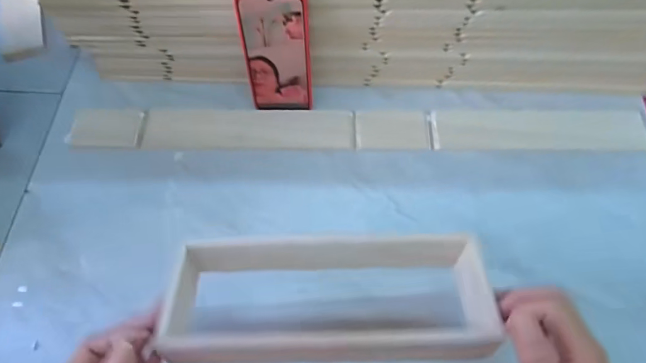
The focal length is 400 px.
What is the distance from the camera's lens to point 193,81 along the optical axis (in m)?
0.560

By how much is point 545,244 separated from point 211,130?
43.7 cm

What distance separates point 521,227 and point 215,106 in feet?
1.379

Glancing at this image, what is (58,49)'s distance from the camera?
59.0 cm

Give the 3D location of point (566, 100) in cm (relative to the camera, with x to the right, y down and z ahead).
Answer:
(32.6, -10.9, 53.4)

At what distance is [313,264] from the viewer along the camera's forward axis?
481 mm

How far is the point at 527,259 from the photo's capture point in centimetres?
45.5

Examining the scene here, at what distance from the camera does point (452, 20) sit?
1.486ft

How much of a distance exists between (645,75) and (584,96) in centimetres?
7.2

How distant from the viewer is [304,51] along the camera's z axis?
46.5 cm

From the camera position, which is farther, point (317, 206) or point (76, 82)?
point (76, 82)

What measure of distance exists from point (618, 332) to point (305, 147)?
1.345 ft

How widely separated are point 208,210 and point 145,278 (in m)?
0.104

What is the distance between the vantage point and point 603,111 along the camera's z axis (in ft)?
1.724

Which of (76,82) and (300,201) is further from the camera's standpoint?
(76,82)

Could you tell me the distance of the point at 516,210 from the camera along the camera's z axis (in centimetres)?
47.5

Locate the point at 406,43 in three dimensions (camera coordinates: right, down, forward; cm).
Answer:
(10.2, -17.1, 49.0)

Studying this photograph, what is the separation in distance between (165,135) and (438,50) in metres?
0.369

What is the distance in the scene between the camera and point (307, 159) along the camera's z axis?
51.9 centimetres

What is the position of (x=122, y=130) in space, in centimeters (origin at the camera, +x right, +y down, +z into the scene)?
(-26.7, -6.9, 53.2)
